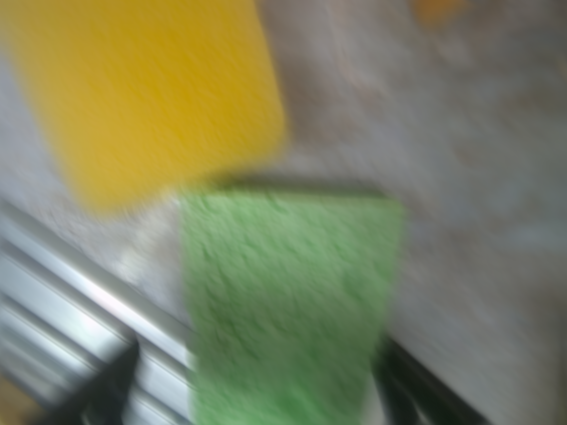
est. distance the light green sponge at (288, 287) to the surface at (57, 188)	106 mm.
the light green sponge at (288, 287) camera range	82 mm.
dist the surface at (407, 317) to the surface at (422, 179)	54 mm.
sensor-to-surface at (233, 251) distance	80 mm.
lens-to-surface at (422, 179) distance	89 mm.
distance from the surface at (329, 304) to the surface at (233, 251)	37 mm.
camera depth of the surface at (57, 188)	93 mm.
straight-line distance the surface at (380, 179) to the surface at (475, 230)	38 mm.
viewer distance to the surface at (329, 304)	83 mm.
